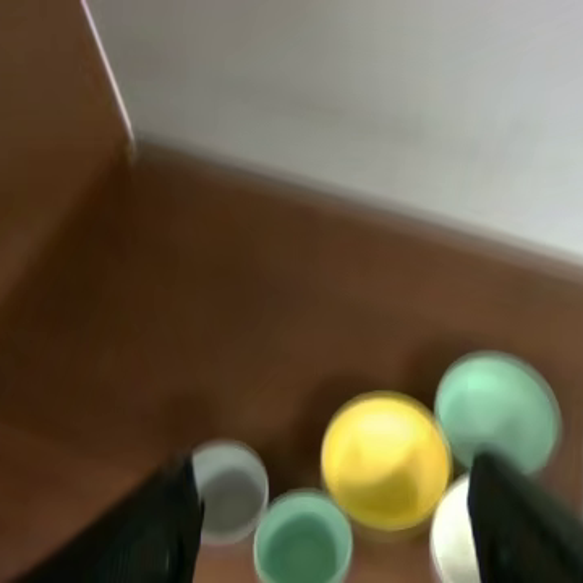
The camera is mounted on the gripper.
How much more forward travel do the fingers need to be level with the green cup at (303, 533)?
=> 25.1 centimeters
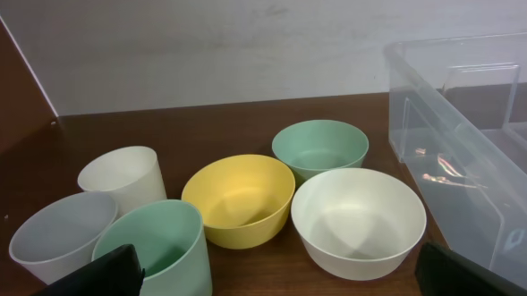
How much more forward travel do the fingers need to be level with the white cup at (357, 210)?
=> 19.0 centimeters
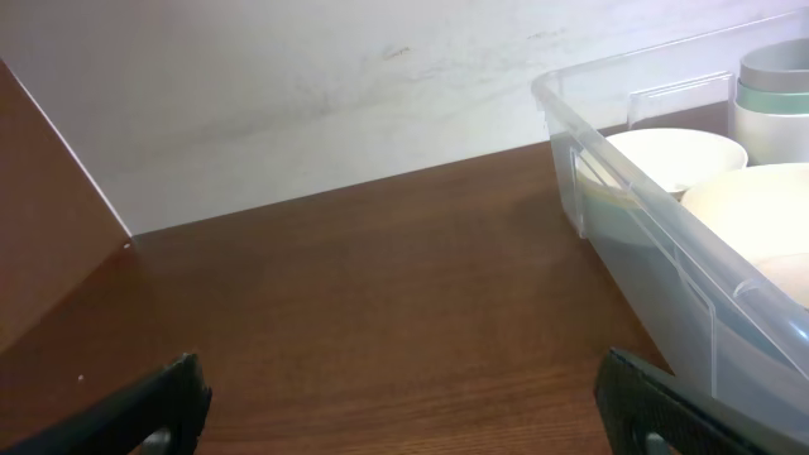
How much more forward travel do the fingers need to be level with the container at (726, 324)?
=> 6.2 centimeters
